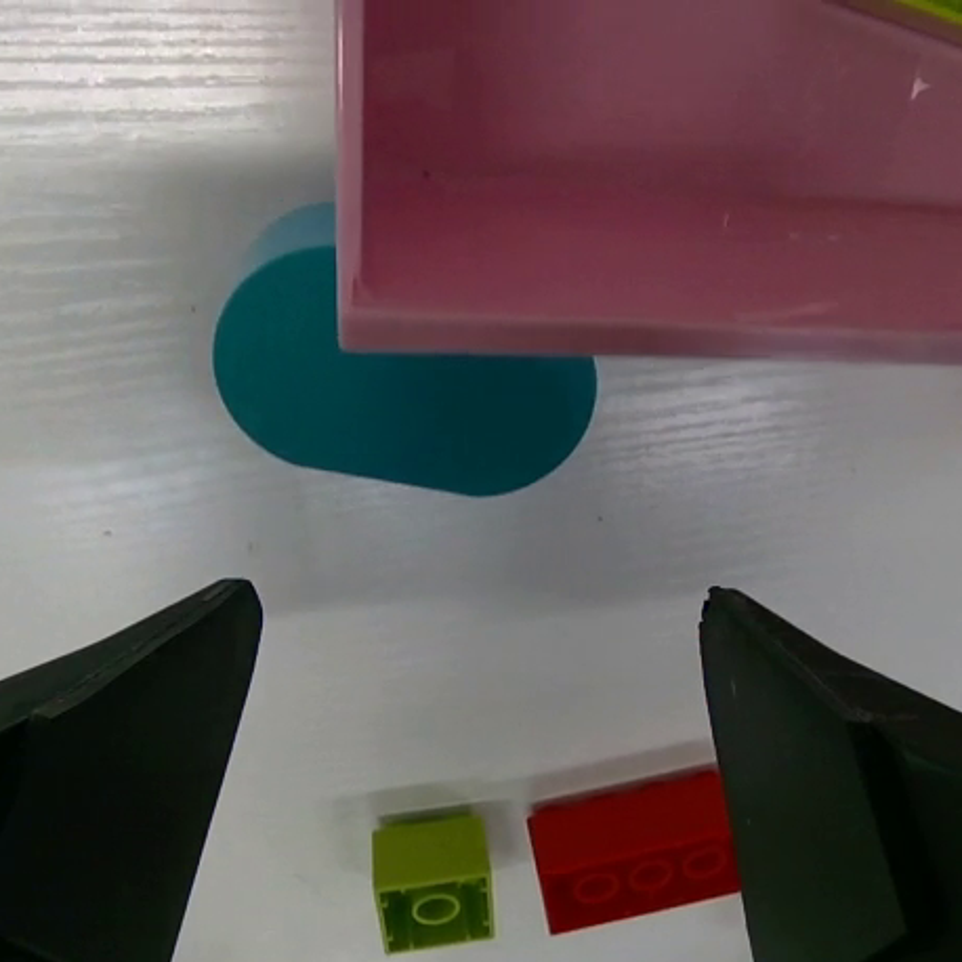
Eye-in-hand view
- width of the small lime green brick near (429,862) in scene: 3.1 cm
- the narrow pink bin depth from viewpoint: 14.9 cm
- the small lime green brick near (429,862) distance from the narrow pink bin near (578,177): 17.5 cm
